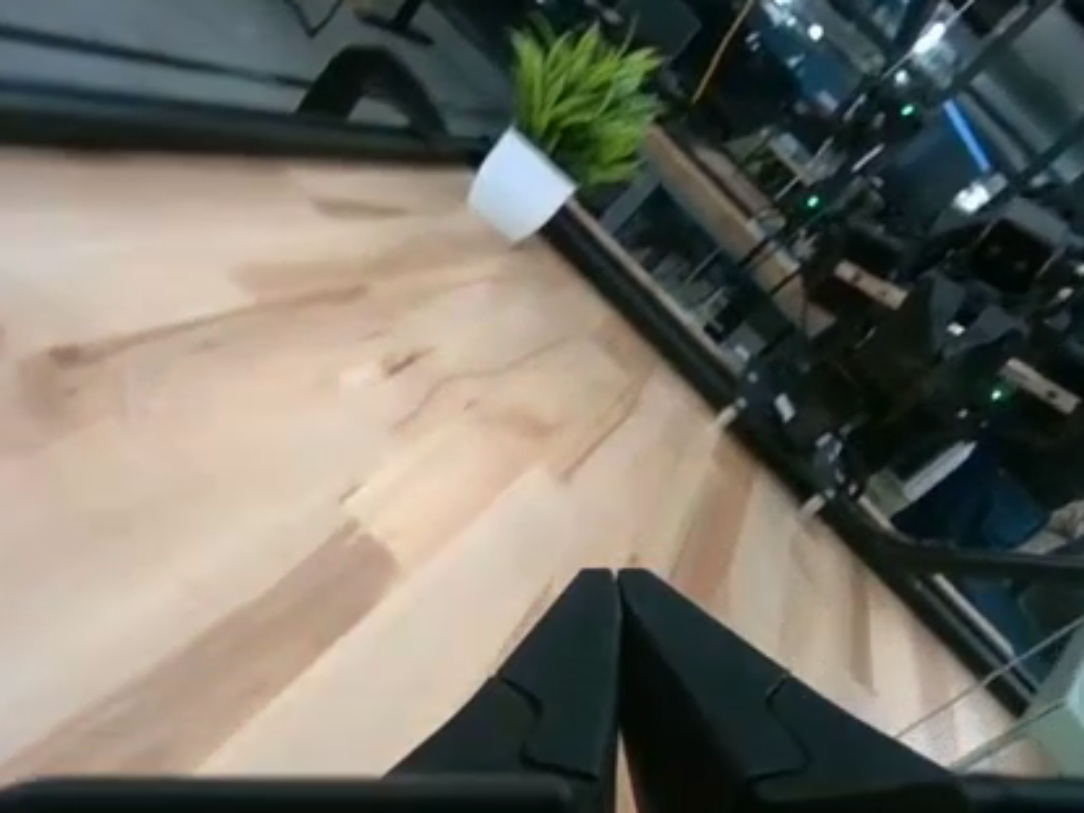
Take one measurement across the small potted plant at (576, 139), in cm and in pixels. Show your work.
Real size ≈ 10.7 cm
Endpoints: (514, 121), (639, 157)
Apparent size = √((639 − 514)² + (157 − 121)²) = 130 px
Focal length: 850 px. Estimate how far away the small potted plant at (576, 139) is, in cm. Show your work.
Depth = focal length × real size / apparent size = 850 × 10.7 / 130 = 70.0 cm
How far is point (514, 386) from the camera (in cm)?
53.7
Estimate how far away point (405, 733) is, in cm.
27.4
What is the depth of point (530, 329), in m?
0.629
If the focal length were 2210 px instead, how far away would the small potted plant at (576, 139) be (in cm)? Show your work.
Depth = focal length × real size / apparent size = 2210 × 10.7 / 130 = 181.9 cm
